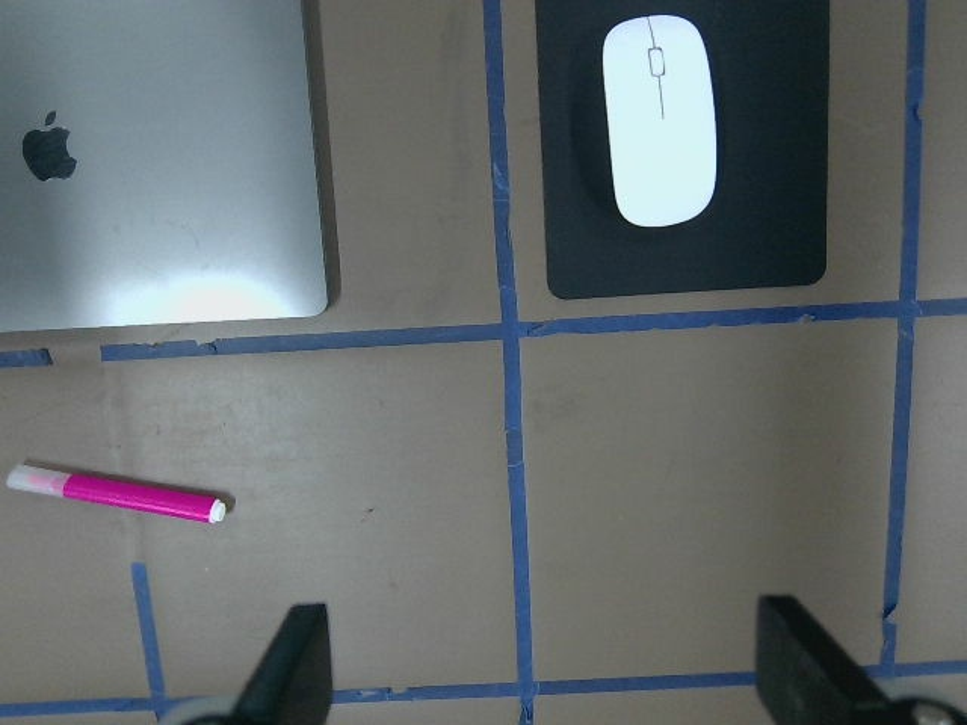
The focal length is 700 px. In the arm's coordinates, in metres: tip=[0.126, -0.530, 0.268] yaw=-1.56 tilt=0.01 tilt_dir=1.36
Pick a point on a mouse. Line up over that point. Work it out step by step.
Mouse: at (659, 101)
Spot straight below the gripper: (513, 408)
Error right in the image ≈ 0.081 m
Error up in the image ≈ 0.171 m
Image right, in the arm's axes = (cos(yaw), sin(yaw)) = (cos(-1.56), sin(-1.56)) = (0.011, -1.000)
Image up, in the arm's axes = (-sin(yaw), cos(yaw)) = (1.000, 0.011)
Move = error right × image right + error up × image up = 0.081 × (0.011, -1.000) + 0.171 × (1.000, 0.011) = (0.172, -0.079) m
New position = tip + move = (0.126, -0.530) + (0.172, -0.079) = (0.298, -0.609) m
Length of the move = √(0.172² + (-0.079)²) = 0.189 m
Already lined up (within 0.02 m)? 0.189 ≥ 0.02, so no
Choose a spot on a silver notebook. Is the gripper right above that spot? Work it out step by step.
Silver notebook: at (159, 189)
Spot straight below the gripper: (513, 408)
Error right in the image ≈ -0.202 m
Error up in the image ≈ 0.134 m
Image right, in the arm's axes = (cos(yaw), sin(yaw)) = (cos(-1.56), sin(-1.56)) = (0.011, -1.000)
Image up, in the arm's axes = (-sin(yaw), cos(yaw)) = (1.000, 0.011)
Move = error right × image right + error up × image up = -0.202 × (0.011, -1.000) + 0.134 × (1.000, 0.011) = (0.132, 0.203) m
New position = tip + move = (0.126, -0.530) + (0.132, 0.203) = (0.258, -0.327) m
Length of the move = √(0.132² + 0.203²) = 0.242 m
Lined up (within 0.02 m)? 0.242 ≥ 0.02, so no
